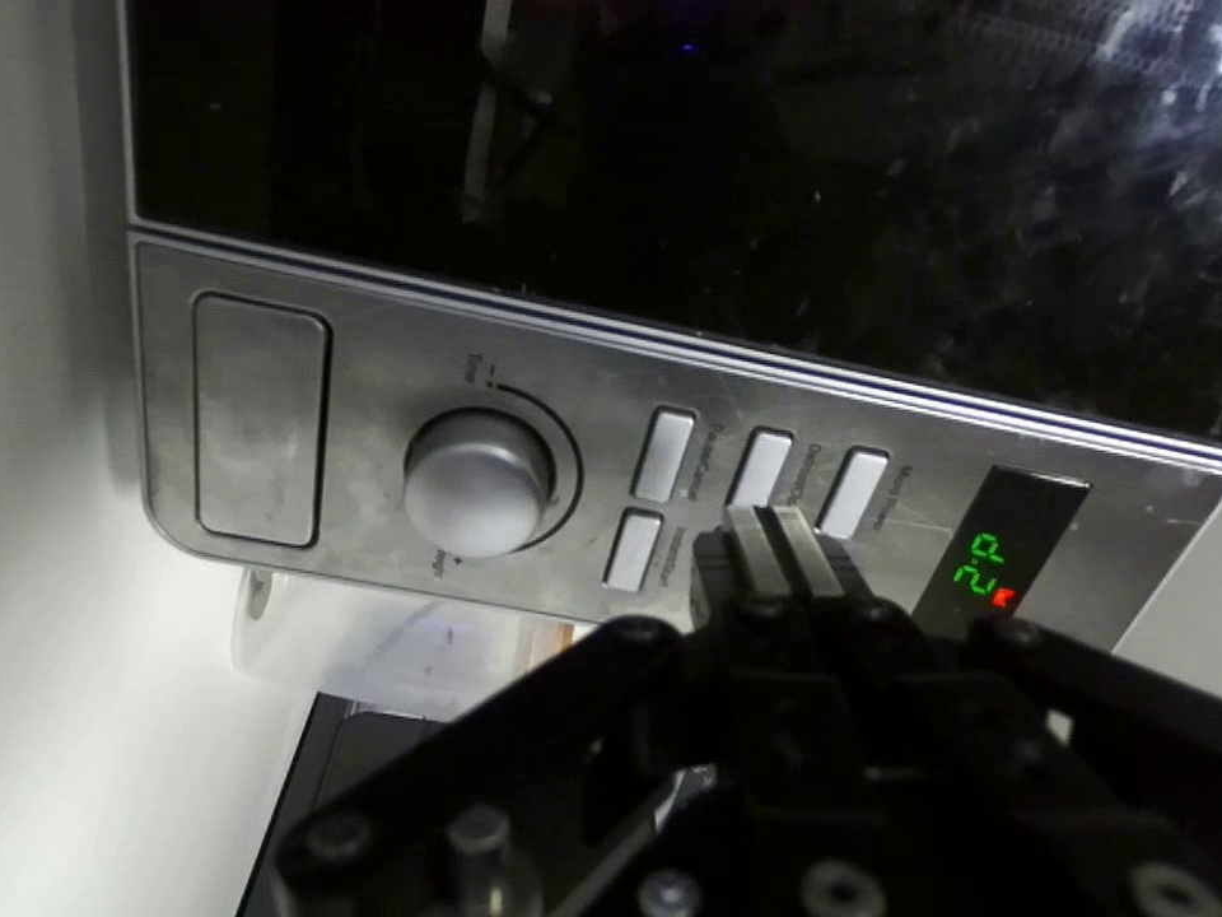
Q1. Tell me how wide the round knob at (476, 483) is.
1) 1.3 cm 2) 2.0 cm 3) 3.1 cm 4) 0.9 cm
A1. 3

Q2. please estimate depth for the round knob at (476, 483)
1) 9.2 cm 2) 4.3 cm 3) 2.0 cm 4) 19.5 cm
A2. 4

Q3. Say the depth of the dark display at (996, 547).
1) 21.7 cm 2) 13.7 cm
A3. 1

